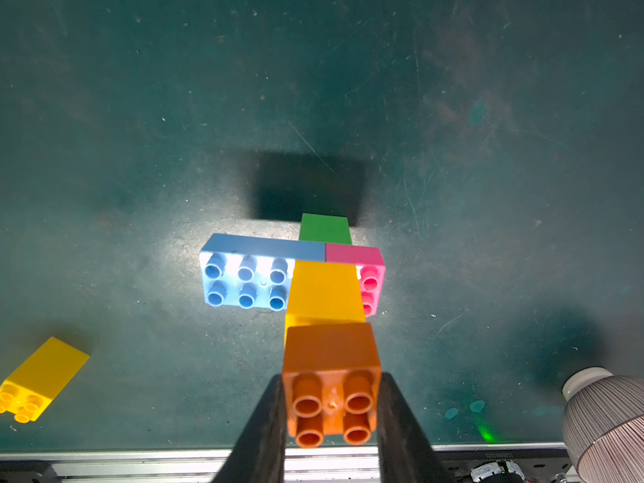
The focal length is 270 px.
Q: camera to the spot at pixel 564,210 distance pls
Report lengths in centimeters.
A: 19.9 centimeters.
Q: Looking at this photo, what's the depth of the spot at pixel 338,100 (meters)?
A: Maybe 0.164 meters.
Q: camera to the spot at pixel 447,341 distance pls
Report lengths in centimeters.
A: Approximately 25.1 centimeters.
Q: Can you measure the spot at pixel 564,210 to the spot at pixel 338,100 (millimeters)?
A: About 183 millimeters, straight-line.
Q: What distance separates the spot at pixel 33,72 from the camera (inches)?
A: Roughly 6.0 inches from the viewpoint.
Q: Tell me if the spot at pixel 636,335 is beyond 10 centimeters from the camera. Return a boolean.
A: true
